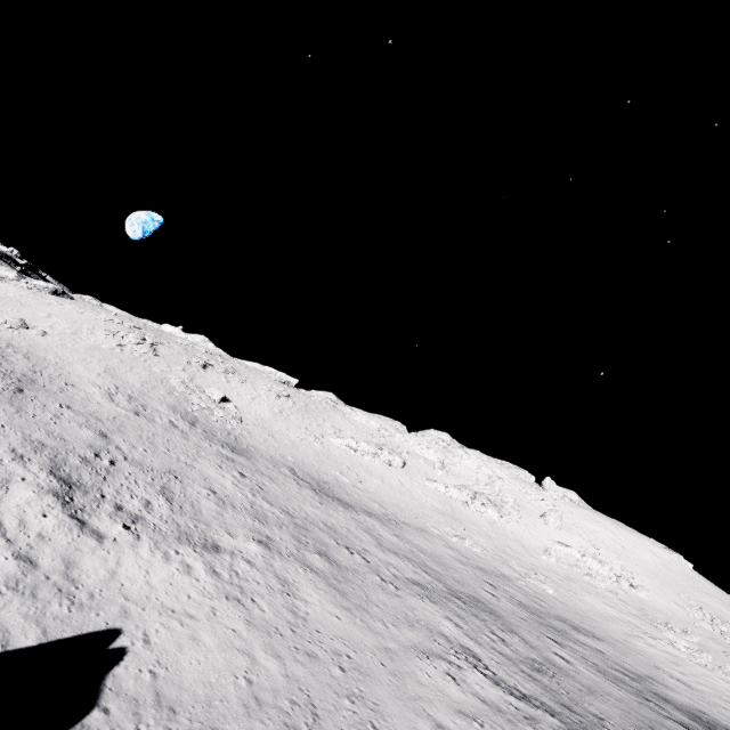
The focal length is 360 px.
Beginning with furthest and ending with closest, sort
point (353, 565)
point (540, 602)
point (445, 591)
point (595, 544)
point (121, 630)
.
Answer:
point (595, 544), point (540, 602), point (445, 591), point (353, 565), point (121, 630)

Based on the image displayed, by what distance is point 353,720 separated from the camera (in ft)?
37.6

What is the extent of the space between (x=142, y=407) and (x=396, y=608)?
2909 cm

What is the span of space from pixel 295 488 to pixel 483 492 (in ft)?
120

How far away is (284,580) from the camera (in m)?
18.0

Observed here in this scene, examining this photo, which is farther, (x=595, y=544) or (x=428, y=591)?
(x=595, y=544)

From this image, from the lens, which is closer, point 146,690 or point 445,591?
point 146,690

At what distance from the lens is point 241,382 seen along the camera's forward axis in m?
56.9

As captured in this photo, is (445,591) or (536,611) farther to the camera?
(536,611)

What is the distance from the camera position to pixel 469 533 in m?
45.1

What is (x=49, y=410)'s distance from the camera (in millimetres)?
24281

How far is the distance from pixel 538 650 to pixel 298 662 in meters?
16.4

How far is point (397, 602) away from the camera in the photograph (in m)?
20.1

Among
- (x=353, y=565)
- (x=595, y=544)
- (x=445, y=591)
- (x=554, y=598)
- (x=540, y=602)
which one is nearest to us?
(x=353, y=565)

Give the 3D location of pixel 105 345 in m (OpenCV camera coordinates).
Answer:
(-32.21, -2.48, 45.31)

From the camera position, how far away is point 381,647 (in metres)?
15.7

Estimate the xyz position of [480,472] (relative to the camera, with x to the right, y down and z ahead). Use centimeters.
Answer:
(2099, 1955, 6619)

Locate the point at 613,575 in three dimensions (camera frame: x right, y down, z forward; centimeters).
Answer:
(3080, 2613, 4531)

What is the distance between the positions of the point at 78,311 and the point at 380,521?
5132cm

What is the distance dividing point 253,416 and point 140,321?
35.9m

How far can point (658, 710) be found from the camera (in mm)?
20578

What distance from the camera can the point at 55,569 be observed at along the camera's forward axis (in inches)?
514

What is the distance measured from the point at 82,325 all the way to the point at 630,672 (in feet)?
215
